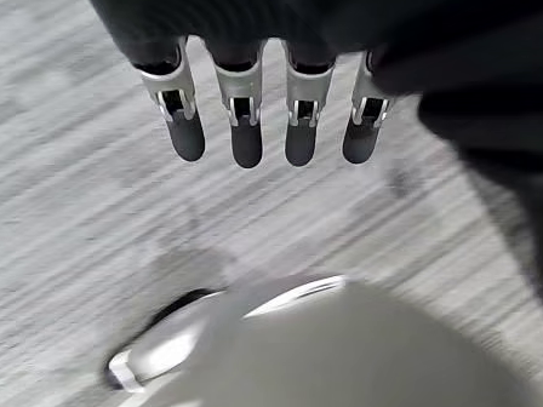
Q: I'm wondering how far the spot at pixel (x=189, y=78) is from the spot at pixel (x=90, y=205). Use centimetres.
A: 50.7
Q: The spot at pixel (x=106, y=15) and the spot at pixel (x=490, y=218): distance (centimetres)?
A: 67.2
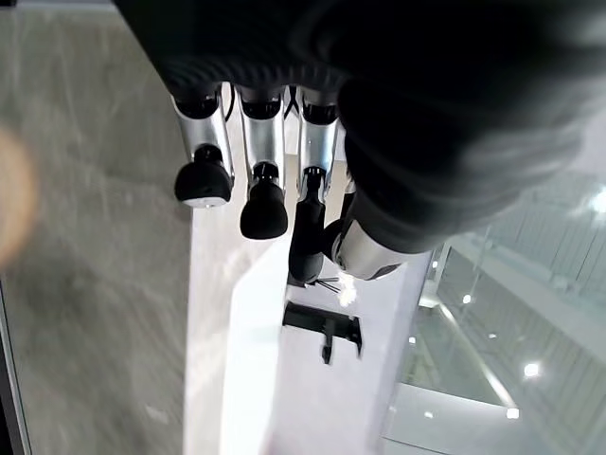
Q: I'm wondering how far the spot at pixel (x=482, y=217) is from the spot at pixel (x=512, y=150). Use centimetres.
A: 1.7
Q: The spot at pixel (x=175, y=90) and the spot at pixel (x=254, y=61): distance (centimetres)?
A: 3.6
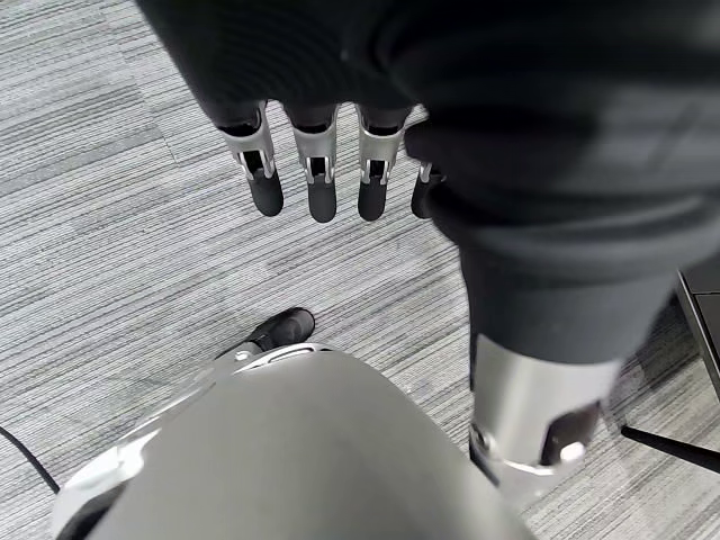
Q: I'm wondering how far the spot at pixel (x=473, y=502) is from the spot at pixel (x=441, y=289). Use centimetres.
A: 60.2
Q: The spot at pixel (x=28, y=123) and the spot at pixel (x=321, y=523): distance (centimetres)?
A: 79.2
